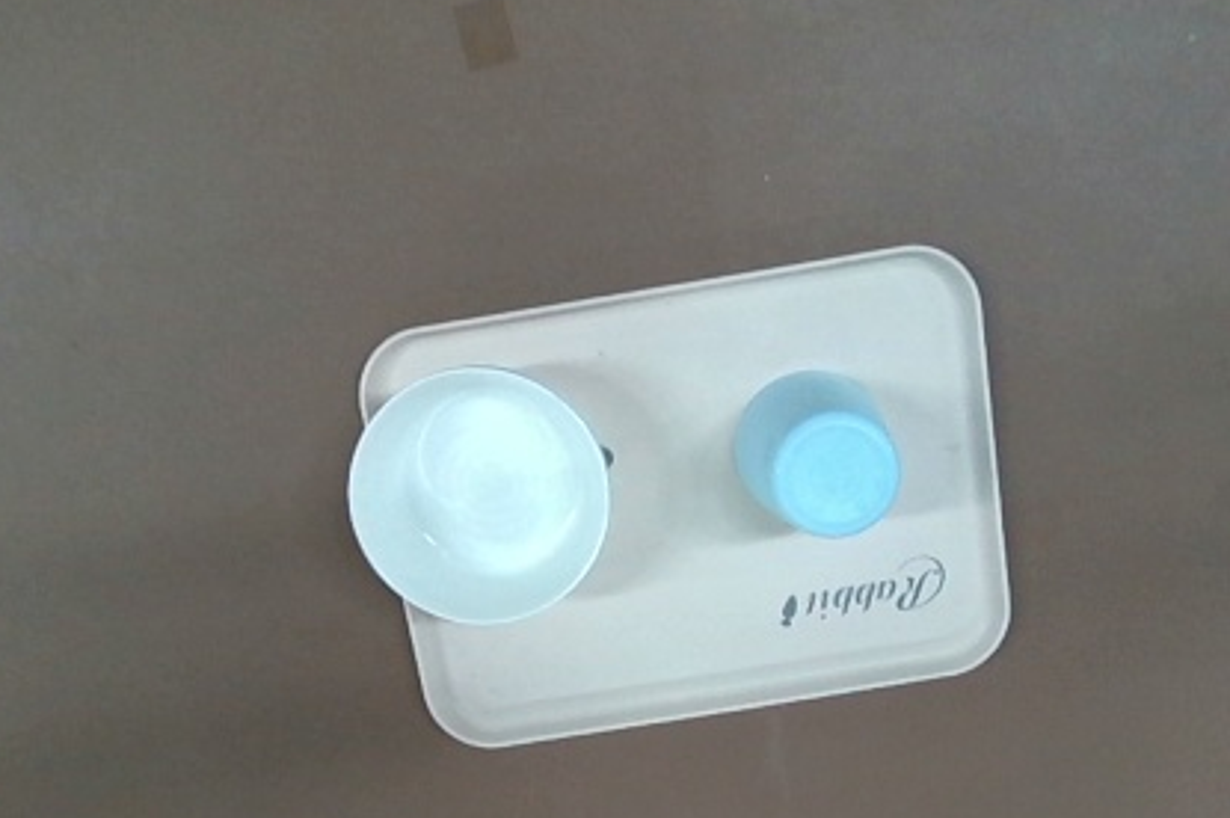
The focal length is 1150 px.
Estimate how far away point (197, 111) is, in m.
0.540
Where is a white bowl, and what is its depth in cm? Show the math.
Location: (481, 475)
Endpoints: (348, 496), (609, 496)
Size in the image = 609 - 348 = 261 px
Physical size ≈ 12.0 cm
Distance = focal length × physical size / size in the image = 1150 × 12.0 / 261 = 52.9 cm
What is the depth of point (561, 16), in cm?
53.0
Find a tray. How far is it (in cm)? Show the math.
Location: (712, 609)
Endpoints: (659, 287), (729, 708)
Size in the image = √((729 - 659)² + (708 - 287)²) = 427 px
Physical size ≈ 22.0 cm
Distance = focal length × physical size / size in the image = 1150 × 22.0 / 427 = 59.3 cm
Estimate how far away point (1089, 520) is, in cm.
58.6
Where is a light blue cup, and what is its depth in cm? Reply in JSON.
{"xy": [816, 460], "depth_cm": 49.4}
